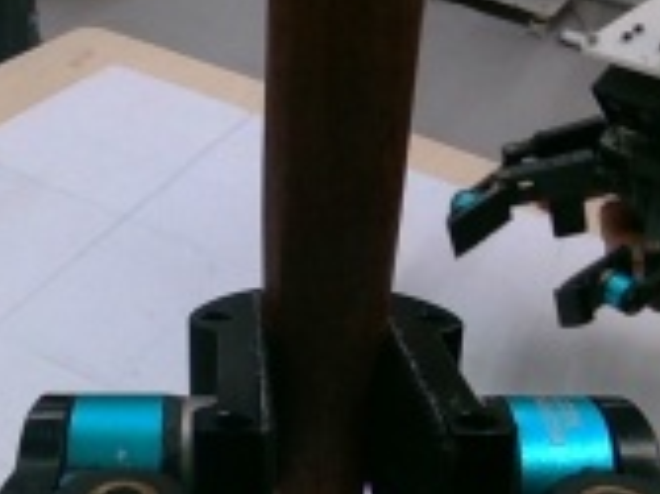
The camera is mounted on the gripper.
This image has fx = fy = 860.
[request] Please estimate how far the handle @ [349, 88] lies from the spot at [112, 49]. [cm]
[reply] 74.8 cm
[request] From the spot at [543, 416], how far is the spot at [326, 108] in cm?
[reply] 3.6 cm
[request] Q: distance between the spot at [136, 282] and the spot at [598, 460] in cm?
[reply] 41.6 cm
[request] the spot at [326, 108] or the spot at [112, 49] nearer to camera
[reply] The spot at [326, 108]
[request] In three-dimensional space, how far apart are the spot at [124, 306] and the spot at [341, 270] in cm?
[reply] 38.5 cm
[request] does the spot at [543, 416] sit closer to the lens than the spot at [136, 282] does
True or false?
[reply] True
